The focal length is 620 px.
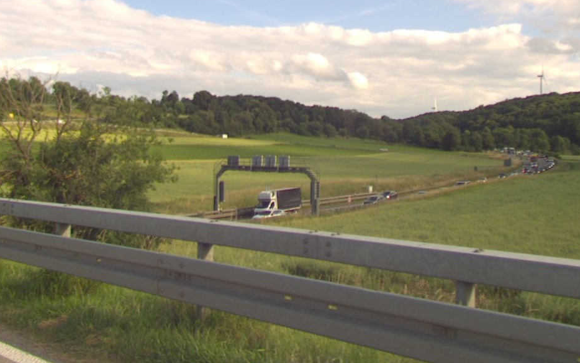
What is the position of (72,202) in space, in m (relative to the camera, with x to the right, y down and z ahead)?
(-8.10, 0.78, 22.79)

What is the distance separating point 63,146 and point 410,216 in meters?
45.0

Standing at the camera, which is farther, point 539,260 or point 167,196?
point 539,260

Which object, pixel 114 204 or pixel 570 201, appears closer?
pixel 114 204

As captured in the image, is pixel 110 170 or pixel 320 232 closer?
pixel 110 170

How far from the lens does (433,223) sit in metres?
58.0

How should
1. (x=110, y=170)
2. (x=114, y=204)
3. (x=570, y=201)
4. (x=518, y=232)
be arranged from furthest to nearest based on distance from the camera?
(x=570, y=201) → (x=518, y=232) → (x=110, y=170) → (x=114, y=204)

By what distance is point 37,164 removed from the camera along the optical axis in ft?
75.7

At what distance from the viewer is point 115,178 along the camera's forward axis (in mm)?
20177

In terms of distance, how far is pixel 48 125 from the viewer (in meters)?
22.8

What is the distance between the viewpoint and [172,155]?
75.6ft

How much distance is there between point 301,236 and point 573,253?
1980cm

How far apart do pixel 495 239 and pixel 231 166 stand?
34.0 meters

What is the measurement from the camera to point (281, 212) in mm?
73989

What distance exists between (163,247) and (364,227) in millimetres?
34990

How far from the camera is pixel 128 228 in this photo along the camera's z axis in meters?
20.9

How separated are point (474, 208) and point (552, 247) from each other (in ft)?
92.6

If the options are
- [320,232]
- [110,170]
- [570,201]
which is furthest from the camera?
[570,201]

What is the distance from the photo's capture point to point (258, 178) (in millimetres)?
69221

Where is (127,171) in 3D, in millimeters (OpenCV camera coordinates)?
(-5922, -372, 22300)

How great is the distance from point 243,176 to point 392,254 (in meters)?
32.5

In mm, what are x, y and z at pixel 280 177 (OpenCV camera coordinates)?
(-1170, -468, 67337)

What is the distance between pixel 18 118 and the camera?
71.9 ft
